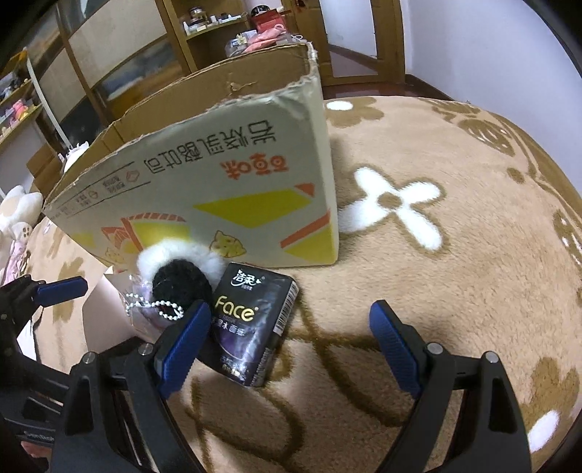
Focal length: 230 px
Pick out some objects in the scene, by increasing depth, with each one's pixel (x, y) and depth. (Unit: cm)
1. cardboard box: [232, 157]; 7.5 cm
2. silver bead chain: [140, 302]; 9.7 cm
3. black and white pompom: [180, 273]; 11.0 cm
4. black tissue pack: [252, 305]; 11.3 cm

